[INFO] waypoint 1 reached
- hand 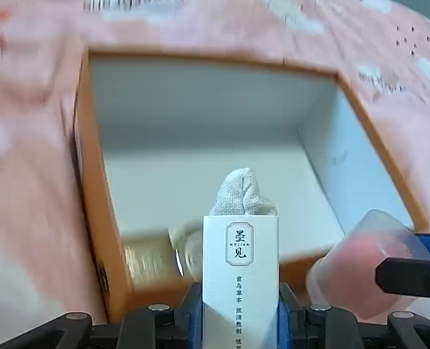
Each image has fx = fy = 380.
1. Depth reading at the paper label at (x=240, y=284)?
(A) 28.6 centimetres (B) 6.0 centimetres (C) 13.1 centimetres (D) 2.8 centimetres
C
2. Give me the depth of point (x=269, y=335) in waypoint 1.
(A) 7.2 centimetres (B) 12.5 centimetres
B
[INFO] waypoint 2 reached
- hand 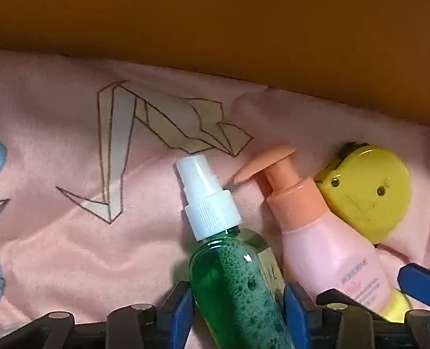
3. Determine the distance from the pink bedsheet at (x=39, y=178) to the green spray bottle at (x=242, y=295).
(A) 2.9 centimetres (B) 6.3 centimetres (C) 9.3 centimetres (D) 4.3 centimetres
C
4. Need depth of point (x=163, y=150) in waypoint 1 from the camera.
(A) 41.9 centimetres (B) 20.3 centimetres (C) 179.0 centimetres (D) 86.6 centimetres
A
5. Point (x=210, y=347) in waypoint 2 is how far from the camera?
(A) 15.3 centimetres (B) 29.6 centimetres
A
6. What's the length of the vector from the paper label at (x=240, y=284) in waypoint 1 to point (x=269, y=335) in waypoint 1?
2.2 centimetres
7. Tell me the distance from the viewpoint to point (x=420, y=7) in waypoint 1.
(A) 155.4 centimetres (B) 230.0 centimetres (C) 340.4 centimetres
B
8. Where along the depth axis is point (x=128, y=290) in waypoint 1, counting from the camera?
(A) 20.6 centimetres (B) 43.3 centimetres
A
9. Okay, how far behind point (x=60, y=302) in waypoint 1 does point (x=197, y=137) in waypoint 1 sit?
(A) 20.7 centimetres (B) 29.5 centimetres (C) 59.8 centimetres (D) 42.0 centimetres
A
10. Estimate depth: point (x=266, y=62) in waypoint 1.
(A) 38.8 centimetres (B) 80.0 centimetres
A
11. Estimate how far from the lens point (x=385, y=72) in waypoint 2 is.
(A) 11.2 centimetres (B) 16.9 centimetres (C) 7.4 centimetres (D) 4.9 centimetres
B
